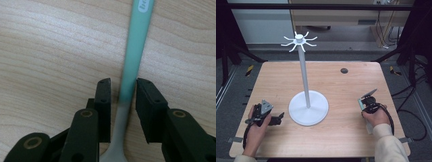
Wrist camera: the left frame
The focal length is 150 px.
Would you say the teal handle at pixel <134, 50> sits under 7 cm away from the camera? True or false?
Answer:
False
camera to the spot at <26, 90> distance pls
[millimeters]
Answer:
Around 116 mm
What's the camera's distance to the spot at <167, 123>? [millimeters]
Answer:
Around 67 mm
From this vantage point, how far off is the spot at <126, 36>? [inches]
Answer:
Around 4.4 in
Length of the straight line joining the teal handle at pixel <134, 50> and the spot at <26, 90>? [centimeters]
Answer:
Around 8.9 cm
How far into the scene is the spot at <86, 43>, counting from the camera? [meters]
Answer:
Around 0.112 m
